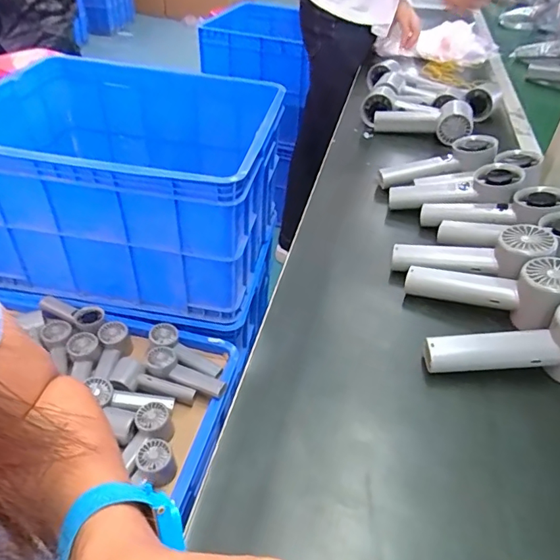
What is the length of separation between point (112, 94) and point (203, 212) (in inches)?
23.35

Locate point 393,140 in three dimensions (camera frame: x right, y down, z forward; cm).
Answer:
(19.2, -23.4, 81.9)

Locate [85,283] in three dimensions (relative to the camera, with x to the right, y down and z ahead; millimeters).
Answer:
(-403, 9, 1009)

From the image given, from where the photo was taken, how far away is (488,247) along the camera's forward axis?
50.4 cm

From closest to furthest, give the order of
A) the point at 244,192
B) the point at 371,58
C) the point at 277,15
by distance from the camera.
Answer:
1. the point at 244,192
2. the point at 371,58
3. the point at 277,15

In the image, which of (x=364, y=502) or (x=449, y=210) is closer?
(x=364, y=502)

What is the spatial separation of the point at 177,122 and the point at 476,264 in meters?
0.974

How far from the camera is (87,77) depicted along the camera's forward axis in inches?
48.48

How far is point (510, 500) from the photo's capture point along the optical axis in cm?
33.3

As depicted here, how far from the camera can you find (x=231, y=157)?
125.8 cm

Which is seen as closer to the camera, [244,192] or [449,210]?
[449,210]

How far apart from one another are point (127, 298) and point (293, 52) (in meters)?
1.030

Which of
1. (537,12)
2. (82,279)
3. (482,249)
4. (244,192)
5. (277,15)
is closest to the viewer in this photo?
(482,249)

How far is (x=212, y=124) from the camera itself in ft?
4.080

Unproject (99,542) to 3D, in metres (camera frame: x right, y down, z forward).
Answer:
(-0.073, 0.107, 0.190)

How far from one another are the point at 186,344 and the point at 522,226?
685 millimetres

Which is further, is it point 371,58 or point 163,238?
point 371,58

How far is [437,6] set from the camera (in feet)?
5.470

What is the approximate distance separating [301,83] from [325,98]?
35.1cm

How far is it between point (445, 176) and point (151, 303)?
65.3 cm

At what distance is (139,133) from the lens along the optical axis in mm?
1288

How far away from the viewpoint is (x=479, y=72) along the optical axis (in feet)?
3.953

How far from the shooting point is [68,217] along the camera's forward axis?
36.32 inches
